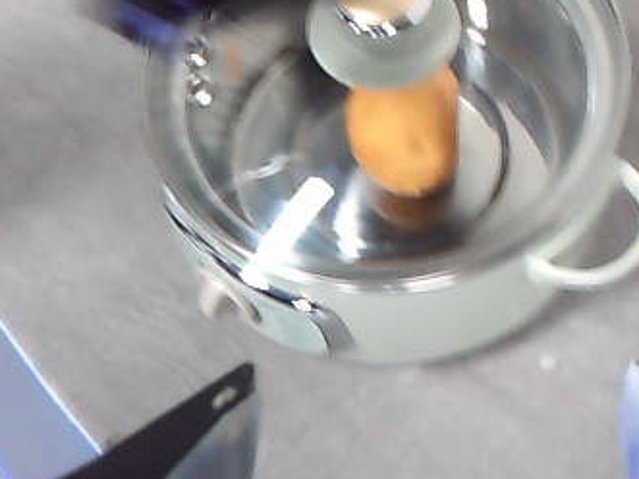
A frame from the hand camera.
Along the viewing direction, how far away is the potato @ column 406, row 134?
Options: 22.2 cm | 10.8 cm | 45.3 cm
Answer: 45.3 cm
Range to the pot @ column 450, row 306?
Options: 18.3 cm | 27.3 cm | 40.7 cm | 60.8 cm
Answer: 40.7 cm
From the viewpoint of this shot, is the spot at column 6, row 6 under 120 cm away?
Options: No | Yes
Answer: Yes
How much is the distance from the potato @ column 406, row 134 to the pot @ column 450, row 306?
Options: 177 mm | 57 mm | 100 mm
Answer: 100 mm
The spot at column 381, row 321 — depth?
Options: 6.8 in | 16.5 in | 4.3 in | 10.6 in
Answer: 16.5 in
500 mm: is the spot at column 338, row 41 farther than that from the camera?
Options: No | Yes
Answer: No
